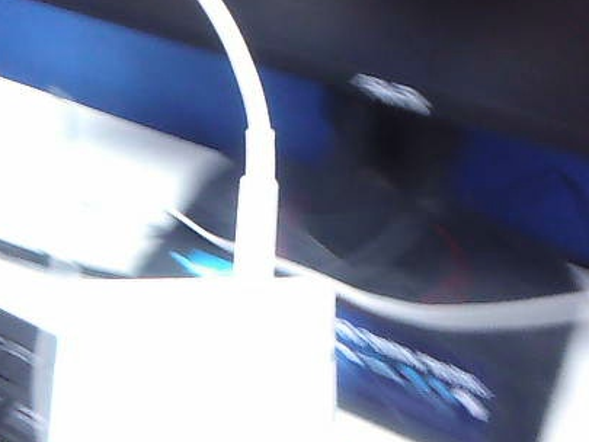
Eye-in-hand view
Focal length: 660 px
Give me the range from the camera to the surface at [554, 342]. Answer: 15.7 in from the camera.
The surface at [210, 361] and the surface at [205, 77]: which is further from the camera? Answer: It would be the surface at [205, 77].
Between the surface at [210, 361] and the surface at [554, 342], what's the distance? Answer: About 13.7 in.
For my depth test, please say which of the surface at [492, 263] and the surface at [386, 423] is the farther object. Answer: The farther one is the surface at [492, 263].
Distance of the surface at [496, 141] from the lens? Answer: I'd estimate 18.0 in.
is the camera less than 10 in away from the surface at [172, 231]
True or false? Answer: false
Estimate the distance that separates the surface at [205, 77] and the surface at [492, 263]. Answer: Approximately 9.9 in.
